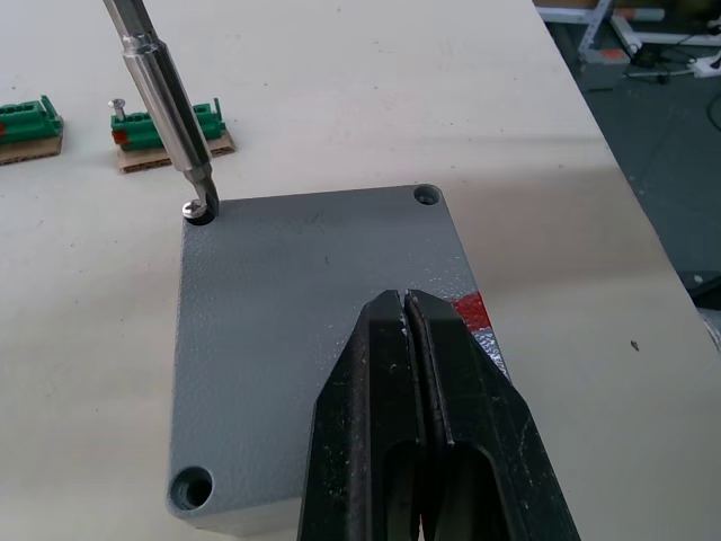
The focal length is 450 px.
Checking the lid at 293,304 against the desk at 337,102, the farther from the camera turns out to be the desk.
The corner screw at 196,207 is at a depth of 12cm.
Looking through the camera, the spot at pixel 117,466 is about 13cm away.
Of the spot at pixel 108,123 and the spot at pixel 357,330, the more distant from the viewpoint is the spot at pixel 108,123.
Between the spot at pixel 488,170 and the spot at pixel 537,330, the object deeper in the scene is the spot at pixel 488,170.
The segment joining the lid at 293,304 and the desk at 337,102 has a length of 17cm.
